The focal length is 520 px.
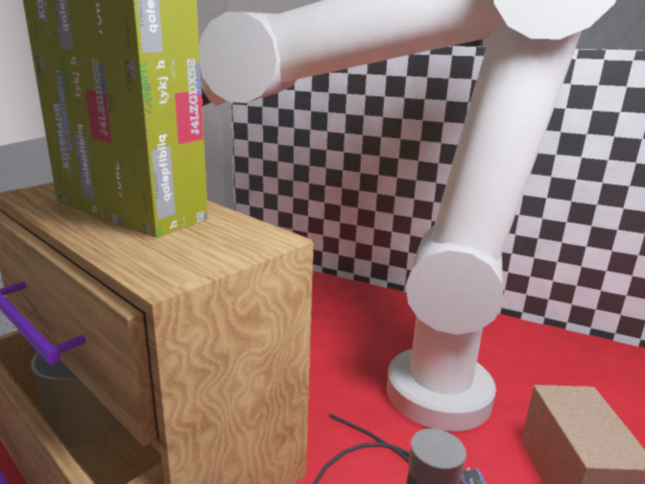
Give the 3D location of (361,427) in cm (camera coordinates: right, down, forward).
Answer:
(4.6, 22.4, 63.1)

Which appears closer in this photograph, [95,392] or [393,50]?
[95,392]

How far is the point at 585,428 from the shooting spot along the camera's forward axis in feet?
1.778

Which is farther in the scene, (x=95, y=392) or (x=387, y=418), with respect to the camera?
(x=387, y=418)

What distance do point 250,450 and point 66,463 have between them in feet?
0.521

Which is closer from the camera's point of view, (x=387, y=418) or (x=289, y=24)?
(x=289, y=24)

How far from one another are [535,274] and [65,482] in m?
0.746

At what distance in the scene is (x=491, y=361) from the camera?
2.563 ft

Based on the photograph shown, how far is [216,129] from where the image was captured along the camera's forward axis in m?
1.747

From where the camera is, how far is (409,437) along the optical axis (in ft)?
2.061

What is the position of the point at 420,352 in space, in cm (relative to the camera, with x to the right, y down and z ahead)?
(12.0, 13.7, 65.2)

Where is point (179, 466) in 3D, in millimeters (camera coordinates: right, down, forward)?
(-117, 182, 412)

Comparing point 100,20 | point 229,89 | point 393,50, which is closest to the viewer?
point 100,20

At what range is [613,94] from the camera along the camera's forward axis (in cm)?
75.2

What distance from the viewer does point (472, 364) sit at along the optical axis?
64.7 centimetres

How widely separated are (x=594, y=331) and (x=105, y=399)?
2.502ft

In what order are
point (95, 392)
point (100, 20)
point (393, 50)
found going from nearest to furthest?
point (100, 20) < point (95, 392) < point (393, 50)

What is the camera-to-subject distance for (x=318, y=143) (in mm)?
957

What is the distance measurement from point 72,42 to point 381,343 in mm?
587

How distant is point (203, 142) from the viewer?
47.5 centimetres

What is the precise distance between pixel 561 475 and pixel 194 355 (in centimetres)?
39.6

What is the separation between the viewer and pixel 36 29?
1.523 ft

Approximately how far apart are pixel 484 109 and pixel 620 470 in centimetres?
35.8
